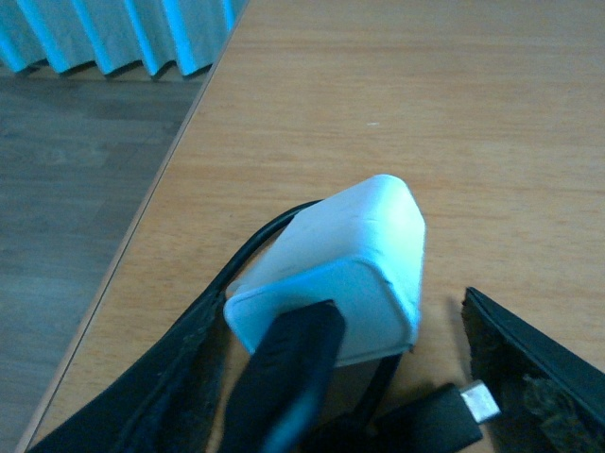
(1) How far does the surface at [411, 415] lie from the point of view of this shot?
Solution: approximately 9.0 cm
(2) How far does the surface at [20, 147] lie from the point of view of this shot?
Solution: approximately 104.9 cm
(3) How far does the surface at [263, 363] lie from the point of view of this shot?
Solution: approximately 6.6 cm
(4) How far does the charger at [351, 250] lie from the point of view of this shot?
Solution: approximately 7.8 cm
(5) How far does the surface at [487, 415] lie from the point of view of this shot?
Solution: approximately 8.2 cm
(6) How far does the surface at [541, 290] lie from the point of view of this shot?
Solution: approximately 12.2 cm
